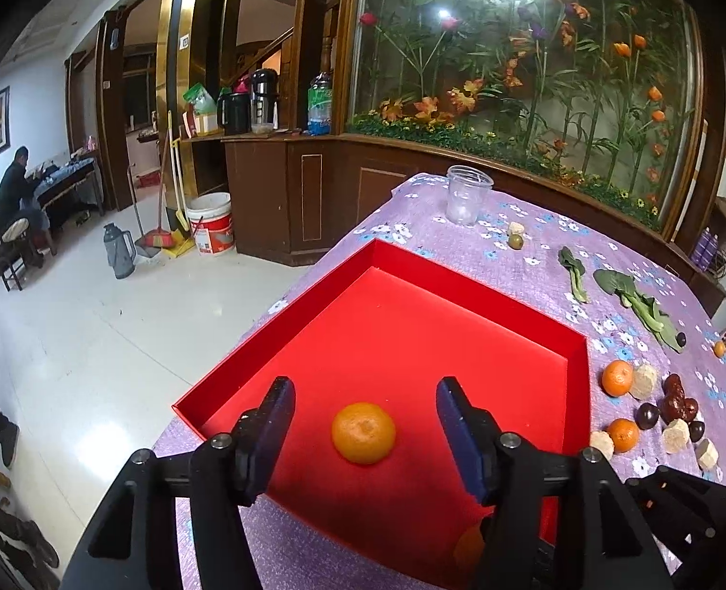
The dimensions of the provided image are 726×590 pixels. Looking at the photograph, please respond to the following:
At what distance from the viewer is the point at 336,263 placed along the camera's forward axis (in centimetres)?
33.3

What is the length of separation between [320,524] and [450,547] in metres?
0.074

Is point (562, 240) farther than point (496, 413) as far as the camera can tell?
Yes

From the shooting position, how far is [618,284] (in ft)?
1.154

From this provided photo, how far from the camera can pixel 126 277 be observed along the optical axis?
58.04 inches

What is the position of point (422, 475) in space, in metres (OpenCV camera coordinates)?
(0.035, 0.107, 0.149)

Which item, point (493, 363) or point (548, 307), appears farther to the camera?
point (548, 307)

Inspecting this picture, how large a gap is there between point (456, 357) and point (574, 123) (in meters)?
1.399

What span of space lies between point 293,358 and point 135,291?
177.0 cm

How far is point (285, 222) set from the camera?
58.17 inches

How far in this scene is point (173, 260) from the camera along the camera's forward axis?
1.640m

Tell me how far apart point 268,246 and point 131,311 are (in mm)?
897

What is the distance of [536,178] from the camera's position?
1.056 meters

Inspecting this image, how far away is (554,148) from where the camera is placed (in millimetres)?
1013

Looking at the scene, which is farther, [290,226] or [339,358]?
[290,226]

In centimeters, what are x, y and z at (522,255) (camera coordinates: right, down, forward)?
(24.1, -6.1, 39.6)

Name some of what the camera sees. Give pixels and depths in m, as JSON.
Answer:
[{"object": "red box", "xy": [319, 337], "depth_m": 0.223}]

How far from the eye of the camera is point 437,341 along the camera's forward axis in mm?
236
